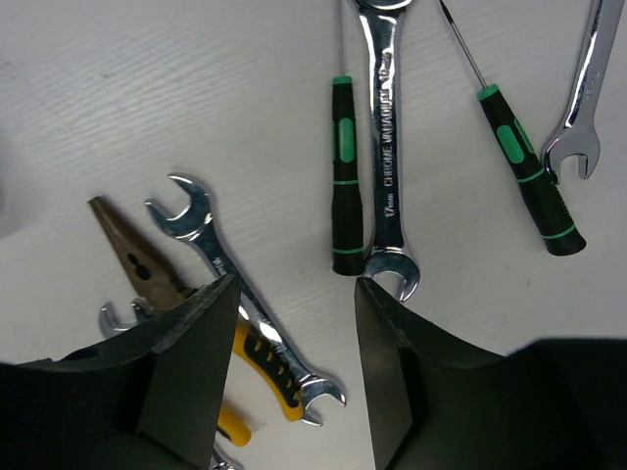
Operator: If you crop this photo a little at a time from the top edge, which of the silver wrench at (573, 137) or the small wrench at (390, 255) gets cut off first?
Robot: the silver wrench
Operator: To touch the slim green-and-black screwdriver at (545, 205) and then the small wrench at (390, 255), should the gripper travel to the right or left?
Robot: left
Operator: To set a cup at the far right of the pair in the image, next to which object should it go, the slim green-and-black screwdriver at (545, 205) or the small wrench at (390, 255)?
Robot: the slim green-and-black screwdriver
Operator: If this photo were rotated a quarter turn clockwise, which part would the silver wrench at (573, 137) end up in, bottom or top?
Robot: bottom
